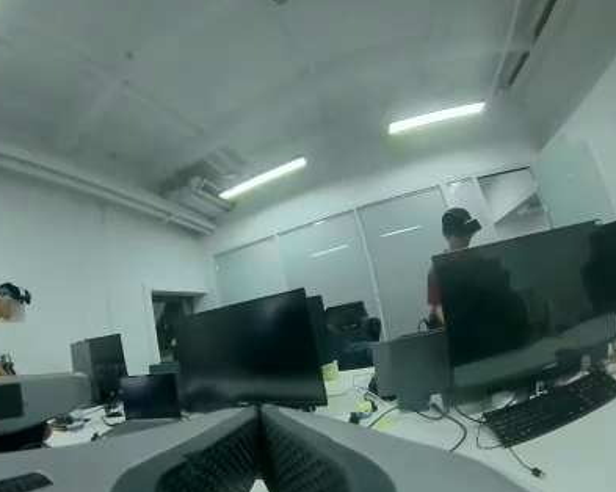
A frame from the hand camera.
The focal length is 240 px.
Between the surface at (x=187, y=206) and the surface at (x=82, y=281), the one more in the foreground is the surface at (x=82, y=281).
Comparing how far the surface at (x=135, y=202) and the surface at (x=240, y=179) are from the camera, the farther is the surface at (x=240, y=179).
Comparing the surface at (x=104, y=215) and the surface at (x=367, y=437), the smaller distance from the camera belongs to the surface at (x=367, y=437).
The depth of the surface at (x=116, y=253) is 2.57 m.
Taking depth into account, the surface at (x=367, y=437) and the surface at (x=240, y=179) are 3.91 m apart.
